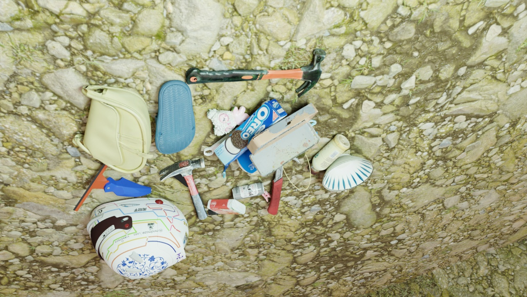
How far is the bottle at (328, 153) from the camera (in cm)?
121.7
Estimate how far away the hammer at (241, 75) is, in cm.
91.9
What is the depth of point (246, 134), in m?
0.997
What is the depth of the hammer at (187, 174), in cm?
124.3
